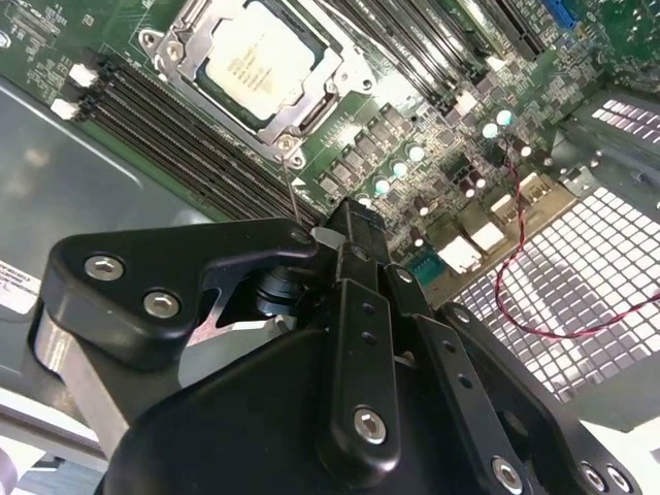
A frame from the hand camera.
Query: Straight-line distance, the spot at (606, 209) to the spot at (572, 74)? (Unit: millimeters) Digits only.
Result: 76
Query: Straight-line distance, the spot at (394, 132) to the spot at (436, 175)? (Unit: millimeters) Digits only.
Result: 39
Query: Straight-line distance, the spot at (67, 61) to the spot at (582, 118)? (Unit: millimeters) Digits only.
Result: 270
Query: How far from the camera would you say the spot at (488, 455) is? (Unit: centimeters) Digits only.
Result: 6.7
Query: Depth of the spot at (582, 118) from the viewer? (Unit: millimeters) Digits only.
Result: 219
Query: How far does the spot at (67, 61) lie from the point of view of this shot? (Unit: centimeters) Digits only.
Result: 20.3
